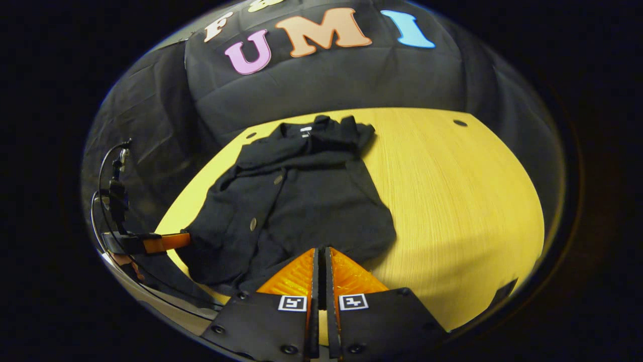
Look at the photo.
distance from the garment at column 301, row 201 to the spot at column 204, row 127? 112.7cm.
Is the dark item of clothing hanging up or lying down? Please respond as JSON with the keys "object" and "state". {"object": "dark item of clothing", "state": "lying down"}
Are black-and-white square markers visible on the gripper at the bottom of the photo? Yes, black-and-white square markers are visible on the gripper.
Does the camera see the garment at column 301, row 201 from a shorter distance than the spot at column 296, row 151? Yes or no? Yes.
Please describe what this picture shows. A wide-angle view shows a black garment on a light wooden table, with a gripper in the foreground and colourful letters on a dark backdrop behind.
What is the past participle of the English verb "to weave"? The past participle of "to weave" is "woven".
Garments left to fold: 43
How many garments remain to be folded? There are 43 garments left to fold.
